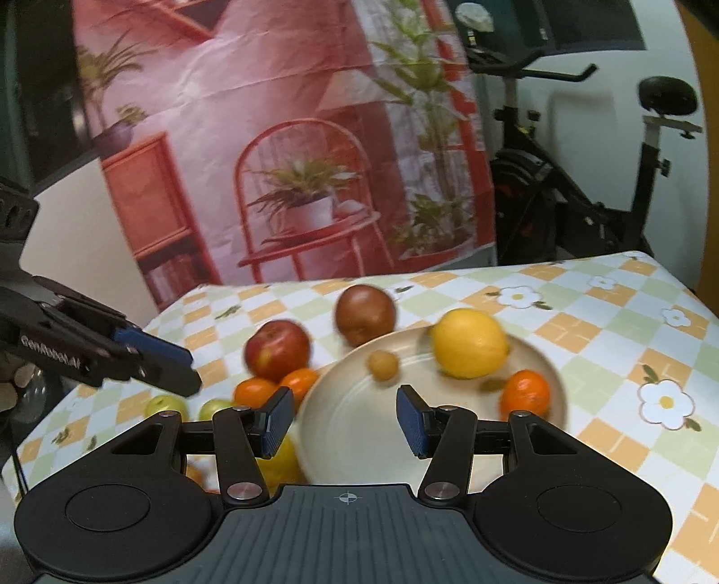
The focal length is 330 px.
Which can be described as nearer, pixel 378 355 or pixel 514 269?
pixel 378 355

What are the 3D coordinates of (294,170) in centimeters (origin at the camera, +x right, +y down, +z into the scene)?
(-14.0, -40.5, 87.6)

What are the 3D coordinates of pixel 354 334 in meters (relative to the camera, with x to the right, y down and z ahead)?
(0.009, 0.019, 0.327)

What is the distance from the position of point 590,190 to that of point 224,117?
135.5 cm

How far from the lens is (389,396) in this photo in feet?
0.89

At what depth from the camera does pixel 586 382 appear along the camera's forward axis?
216 millimetres

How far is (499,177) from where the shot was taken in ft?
3.81

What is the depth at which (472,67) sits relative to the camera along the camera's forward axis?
82.6 centimetres

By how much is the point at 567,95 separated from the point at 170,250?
153.9cm

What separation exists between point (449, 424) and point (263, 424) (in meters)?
0.06

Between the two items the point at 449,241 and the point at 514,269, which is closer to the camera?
the point at 514,269

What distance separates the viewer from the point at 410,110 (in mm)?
925

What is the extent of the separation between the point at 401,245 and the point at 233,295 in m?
0.67

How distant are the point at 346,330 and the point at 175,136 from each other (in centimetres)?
76.0

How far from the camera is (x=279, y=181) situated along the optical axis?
2.865ft

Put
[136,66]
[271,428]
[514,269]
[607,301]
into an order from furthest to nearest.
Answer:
1. [136,66]
2. [514,269]
3. [607,301]
4. [271,428]

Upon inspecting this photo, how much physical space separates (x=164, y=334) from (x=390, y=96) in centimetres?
92.1

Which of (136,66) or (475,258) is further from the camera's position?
(475,258)

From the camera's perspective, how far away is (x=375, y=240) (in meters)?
1.05

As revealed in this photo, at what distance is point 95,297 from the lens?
101.8 cm

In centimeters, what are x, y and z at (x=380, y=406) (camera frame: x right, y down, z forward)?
(2.9, 7.4, 26.4)

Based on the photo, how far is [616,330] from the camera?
0.25 metres

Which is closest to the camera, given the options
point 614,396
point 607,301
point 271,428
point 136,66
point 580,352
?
point 271,428
